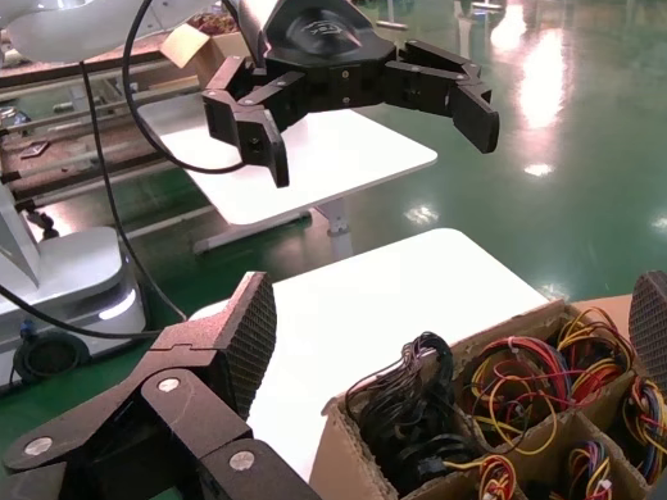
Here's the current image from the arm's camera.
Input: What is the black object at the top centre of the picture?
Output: A robotic gripper
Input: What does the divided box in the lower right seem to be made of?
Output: It seems to be made of brown cardboard.
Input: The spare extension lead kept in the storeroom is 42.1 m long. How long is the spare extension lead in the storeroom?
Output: The spare extension lead is 42.1 m long.
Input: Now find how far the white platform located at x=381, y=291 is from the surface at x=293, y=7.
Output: 72 cm.
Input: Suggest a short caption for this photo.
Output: Robot grippers above sorted cables
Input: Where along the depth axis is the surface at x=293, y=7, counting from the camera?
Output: 35 cm.
